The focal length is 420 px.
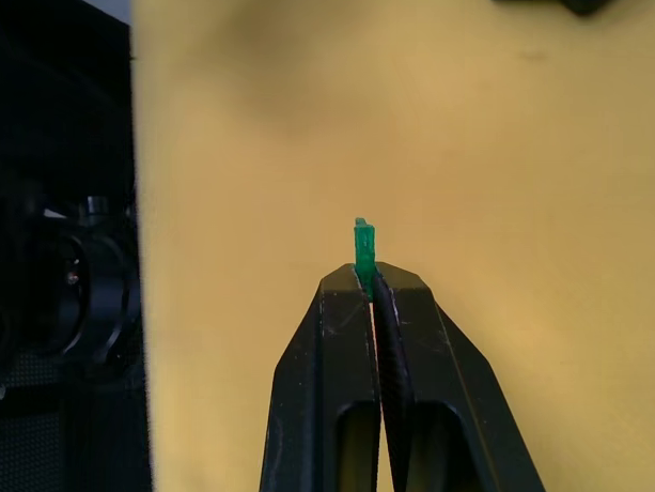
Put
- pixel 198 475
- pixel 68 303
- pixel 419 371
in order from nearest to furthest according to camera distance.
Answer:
pixel 419 371
pixel 198 475
pixel 68 303

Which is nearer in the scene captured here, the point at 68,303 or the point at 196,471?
the point at 196,471

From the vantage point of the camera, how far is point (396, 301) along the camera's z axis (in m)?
0.077

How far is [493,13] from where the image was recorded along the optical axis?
0.394ft

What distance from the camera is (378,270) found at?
0.092 meters

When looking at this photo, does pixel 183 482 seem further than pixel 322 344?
Yes

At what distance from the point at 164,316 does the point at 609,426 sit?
0.152 m

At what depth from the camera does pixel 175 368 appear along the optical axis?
16.3 centimetres

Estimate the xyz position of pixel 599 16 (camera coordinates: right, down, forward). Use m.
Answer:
(0.071, -0.059, 0.106)

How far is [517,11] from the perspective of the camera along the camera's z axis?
0.383 ft

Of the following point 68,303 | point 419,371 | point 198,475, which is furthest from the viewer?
point 68,303

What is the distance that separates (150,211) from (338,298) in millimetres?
136

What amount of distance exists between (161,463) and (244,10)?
184 millimetres

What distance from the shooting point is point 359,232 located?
0.096 meters

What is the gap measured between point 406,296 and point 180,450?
4.90 inches

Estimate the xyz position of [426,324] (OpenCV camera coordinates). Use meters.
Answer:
(0.017, 0.013, 0.071)

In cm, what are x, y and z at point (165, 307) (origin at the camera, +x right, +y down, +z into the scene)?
(-6.6, 2.5, 17.0)

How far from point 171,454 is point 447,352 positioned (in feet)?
0.444

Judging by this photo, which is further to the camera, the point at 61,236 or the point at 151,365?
the point at 61,236

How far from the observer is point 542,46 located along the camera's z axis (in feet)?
0.367

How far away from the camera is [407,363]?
0.212 ft

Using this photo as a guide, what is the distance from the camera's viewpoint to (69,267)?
23.1cm
